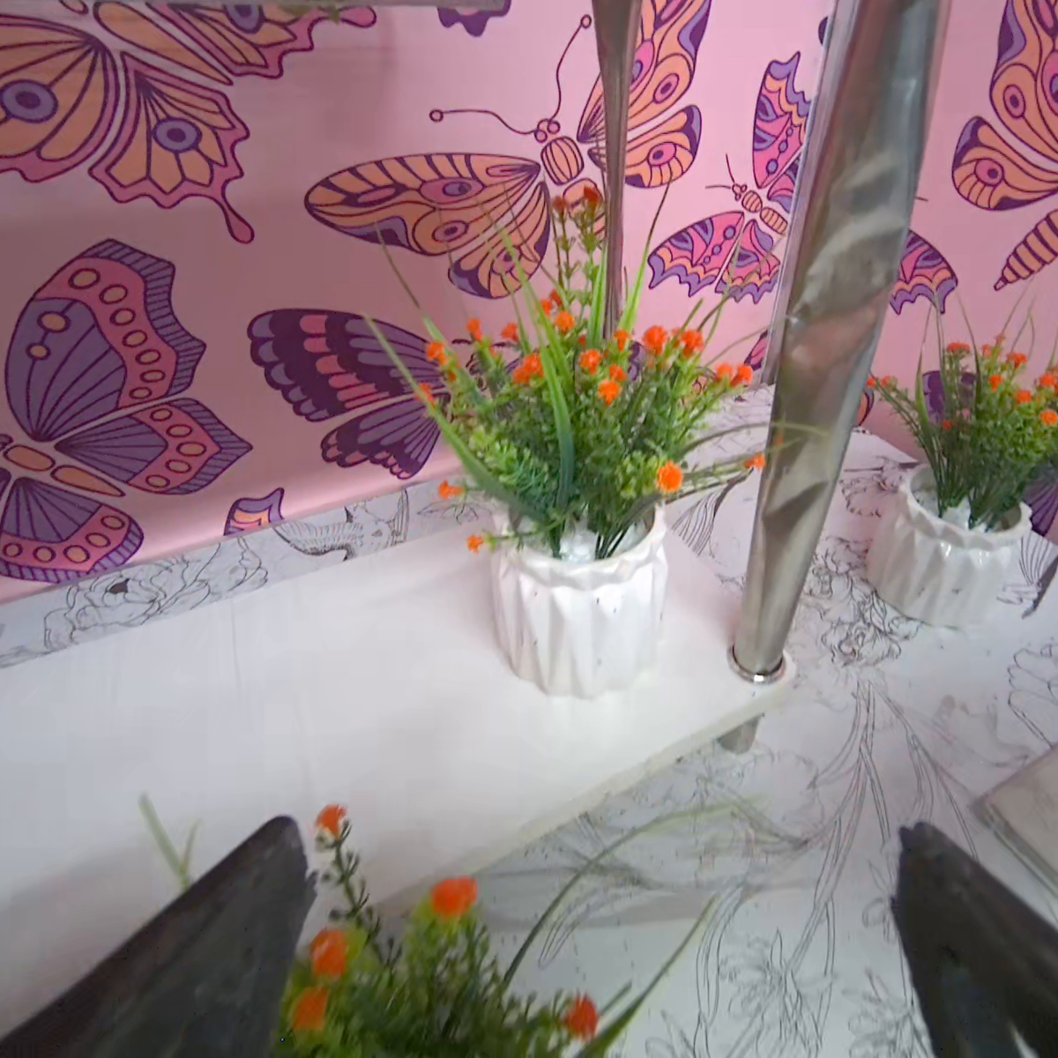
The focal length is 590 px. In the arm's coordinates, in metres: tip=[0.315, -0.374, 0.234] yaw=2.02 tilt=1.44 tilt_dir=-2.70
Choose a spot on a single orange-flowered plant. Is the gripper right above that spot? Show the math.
Single orange-flowered plant: pixel (574, 551)
Where the gripper would land: below the picture
Gap right in the picture ≈ -0.009 m
Gap up in the picture ≈ 0.162 m
Picture right, in the arm's axes = (cos(yaw), sin(yaw)) = (cos(2.02), sin(2.02)) = (-0.434, 0.901)
Picture up, in the arm's axes = (-sin(yaw), cos(yaw)) = (-0.901, -0.434)
Move = gap right × picture right + gap up × picture up = -0.009 × (-0.434, 0.901) + 0.162 × (-0.901, -0.434) = (-0.142, -0.078) m
New position = tip + move = (0.315, -0.374) + (-0.142, -0.078) = (0.173, -0.452) m
Distance to move = √((-0.142)² + (-0.078)²) = 0.162 m
Lined up (within 0.02 m)? 0.162 ≥ 0.02, so no
